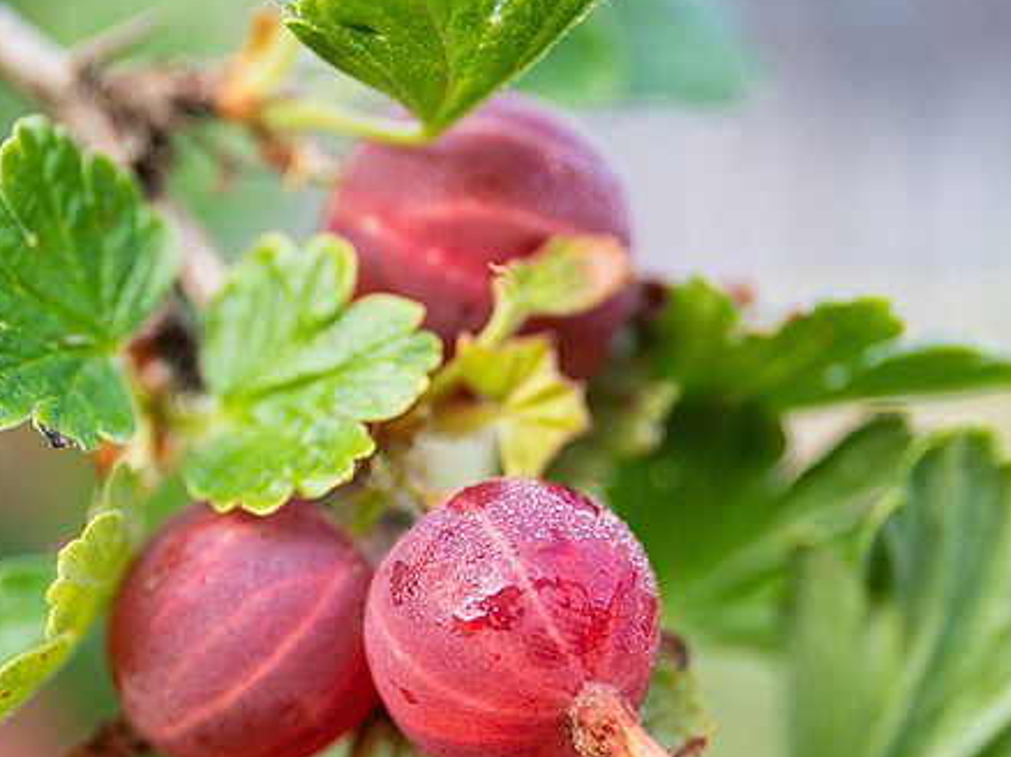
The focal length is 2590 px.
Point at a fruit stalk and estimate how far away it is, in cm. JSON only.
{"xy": [624, 748], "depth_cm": 15.0}
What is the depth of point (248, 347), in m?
0.182
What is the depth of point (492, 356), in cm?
17.3
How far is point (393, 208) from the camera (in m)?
0.182
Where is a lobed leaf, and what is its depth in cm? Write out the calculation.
Location: (40, 285)
Edge pixels: (26, 118), (58, 435)
Span in pixels = √((58 - 26)² + (435 - 118)²) = 319 px
Real span ≈ 2.1 cm
Distance = focal length × real span / span in pixels = 2590 × 2.1 / 319 = 17.1 cm
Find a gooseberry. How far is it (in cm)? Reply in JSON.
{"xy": [522, 638], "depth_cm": 15.4}
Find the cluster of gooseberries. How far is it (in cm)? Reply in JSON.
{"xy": [414, 640], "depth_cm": 15.6}
